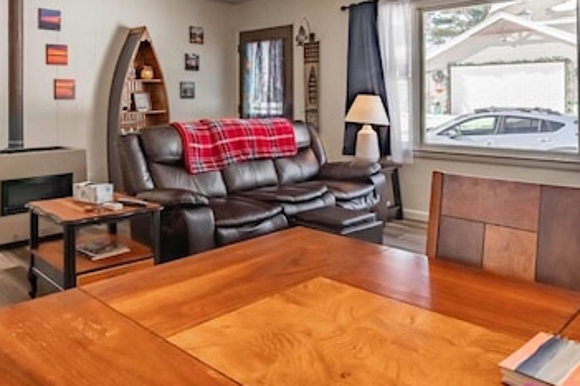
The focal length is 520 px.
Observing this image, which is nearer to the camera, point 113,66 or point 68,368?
point 68,368

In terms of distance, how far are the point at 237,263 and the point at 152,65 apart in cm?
472

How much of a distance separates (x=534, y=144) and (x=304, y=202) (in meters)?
2.18

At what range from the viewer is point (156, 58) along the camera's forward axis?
5.47 m

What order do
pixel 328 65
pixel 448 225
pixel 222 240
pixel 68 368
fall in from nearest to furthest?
1. pixel 68 368
2. pixel 448 225
3. pixel 222 240
4. pixel 328 65

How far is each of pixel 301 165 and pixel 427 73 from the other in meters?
1.67

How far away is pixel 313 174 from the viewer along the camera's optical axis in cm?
485

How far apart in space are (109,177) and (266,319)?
485cm

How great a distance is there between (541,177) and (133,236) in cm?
344

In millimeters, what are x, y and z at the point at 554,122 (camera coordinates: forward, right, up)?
(4652, 2210, 620)

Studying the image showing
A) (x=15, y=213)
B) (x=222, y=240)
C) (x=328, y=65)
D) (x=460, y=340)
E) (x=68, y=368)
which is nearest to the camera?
(x=68, y=368)

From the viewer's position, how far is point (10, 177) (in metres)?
4.06

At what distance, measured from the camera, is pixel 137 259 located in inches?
121

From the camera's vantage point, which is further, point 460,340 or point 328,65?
point 328,65

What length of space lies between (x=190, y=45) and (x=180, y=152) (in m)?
2.73

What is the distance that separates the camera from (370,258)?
1.47 m

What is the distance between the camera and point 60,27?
4.89 m

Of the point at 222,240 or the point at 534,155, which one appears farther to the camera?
the point at 534,155

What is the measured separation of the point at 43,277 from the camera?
9.69 ft

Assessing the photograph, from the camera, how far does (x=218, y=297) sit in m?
1.16

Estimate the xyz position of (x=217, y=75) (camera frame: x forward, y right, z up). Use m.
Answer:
(6.60, -0.97, 1.56)

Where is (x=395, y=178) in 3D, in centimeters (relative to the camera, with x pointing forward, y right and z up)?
(547, 105, 17)

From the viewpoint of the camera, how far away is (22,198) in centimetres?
419
